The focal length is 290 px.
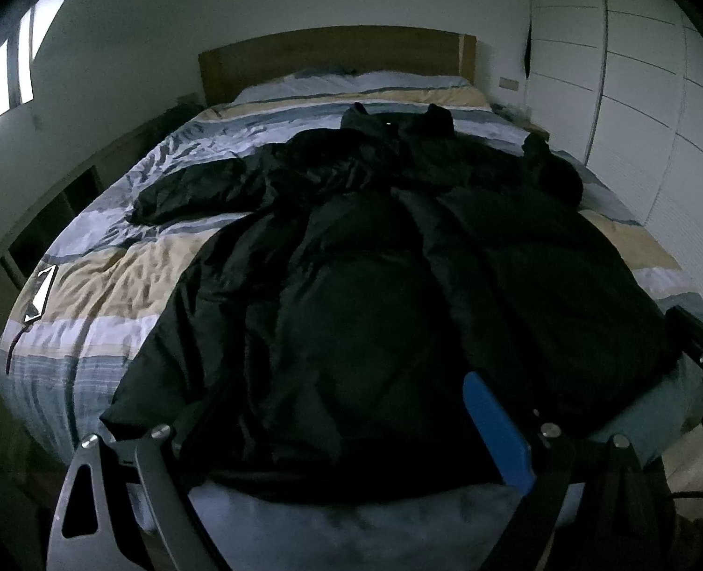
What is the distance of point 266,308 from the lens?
245 millimetres

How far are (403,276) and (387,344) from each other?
6.5 cm

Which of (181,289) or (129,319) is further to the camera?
(129,319)

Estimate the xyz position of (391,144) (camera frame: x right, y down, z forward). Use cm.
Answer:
(8.4, -30.0, 55.7)

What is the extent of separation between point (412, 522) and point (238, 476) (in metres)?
0.123

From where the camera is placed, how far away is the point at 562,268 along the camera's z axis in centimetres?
23.4

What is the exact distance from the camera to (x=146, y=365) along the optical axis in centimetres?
19.8

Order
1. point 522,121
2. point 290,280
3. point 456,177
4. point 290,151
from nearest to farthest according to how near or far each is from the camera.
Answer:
1. point 290,280
2. point 456,177
3. point 290,151
4. point 522,121

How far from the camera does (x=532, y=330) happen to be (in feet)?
0.644

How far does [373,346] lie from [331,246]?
0.121 m

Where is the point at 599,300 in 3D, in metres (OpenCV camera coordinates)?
(0.240, 0.014, 0.203)

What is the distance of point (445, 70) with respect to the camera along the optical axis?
1493 mm

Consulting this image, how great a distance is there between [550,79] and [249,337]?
231.1 centimetres

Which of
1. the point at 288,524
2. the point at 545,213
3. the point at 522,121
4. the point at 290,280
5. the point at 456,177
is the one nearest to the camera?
the point at 288,524

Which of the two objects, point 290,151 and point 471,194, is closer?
point 471,194

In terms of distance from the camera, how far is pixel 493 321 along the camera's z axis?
7.72 inches

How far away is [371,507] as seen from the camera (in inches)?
6.18

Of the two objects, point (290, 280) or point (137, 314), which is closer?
point (290, 280)

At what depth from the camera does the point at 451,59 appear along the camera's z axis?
142.8 centimetres

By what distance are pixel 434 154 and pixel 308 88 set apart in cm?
130.9

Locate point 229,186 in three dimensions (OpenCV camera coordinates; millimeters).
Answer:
(-217, -177, 461)

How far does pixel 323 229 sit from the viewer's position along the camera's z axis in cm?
29.3

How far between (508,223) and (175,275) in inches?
17.65
